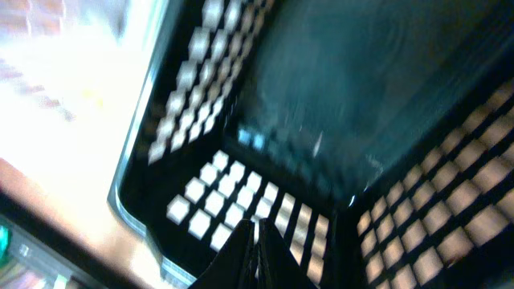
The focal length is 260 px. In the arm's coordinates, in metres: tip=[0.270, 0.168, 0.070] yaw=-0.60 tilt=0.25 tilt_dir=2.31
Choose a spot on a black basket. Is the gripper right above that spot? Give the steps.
Black basket: at (218, 168)
Spot straight below the gripper: (285, 155)
Offset right in the picture: about -0.035 m
Offset up in the picture: about -0.001 m
Picture right, in the arm's axes = (cos(yaw), sin(yaw)) = (cos(-0.60), sin(-0.60)) = (0.825, -0.565)
Picture up, in the arm's axes = (-sin(yaw), cos(yaw)) = (0.565, 0.825)
Move = offset right * picture right + offset up * picture up = -0.035 * (0.825, -0.565) + (-0.001) * (0.565, 0.825) = (-0.029, 0.019) m
Target = tip + move = (0.270, 0.168) + (-0.029, 0.019) = (0.241, 0.187) m
Length of the move = sqrt((-0.029)^2 + 0.019^2) = 0.035 m
Lined up (within 0.02 m)? 0.035 >= 0.02, so no
